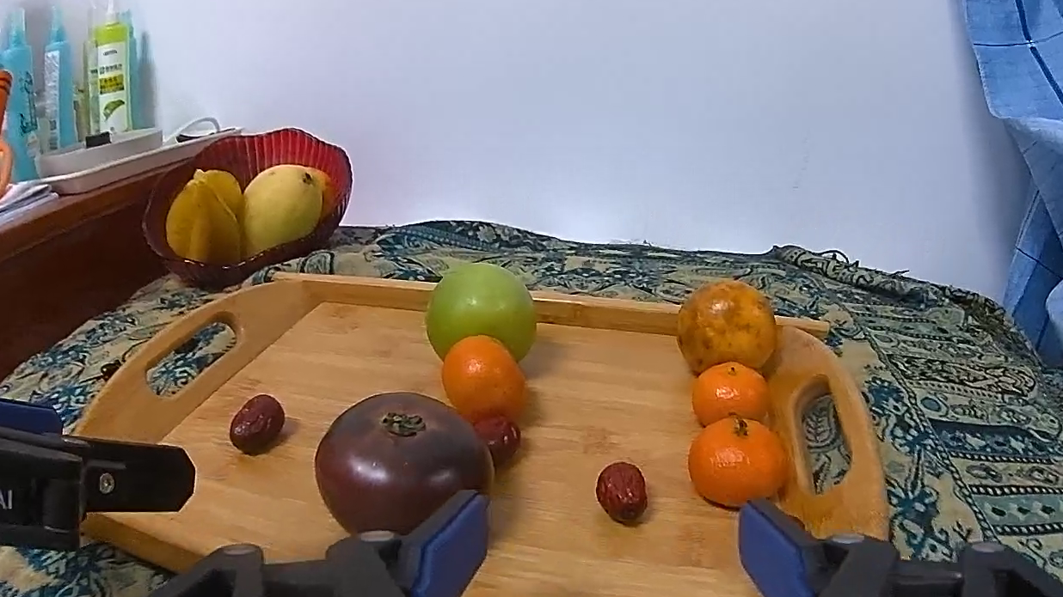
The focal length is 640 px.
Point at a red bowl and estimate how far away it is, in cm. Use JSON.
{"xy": [242, 157], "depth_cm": 61.4}
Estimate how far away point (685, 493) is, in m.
0.265
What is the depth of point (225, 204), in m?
0.471
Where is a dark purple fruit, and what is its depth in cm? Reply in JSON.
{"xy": [257, 424], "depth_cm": 26.4}
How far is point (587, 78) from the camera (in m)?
0.672
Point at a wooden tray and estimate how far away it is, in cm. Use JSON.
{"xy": [572, 591], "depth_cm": 21.5}
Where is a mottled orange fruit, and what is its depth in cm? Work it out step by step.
Position in the image: (725, 319)
Edges: (677, 327), (775, 323)
Apparent size = sqrt((775 - 677)^2 + (327 - 323)^2) = 98 px
Actual size ≈ 5.2 cm
Depth = focal length * actual size / apparent size = 640 * 5.2 / 98 = 34.0 cm
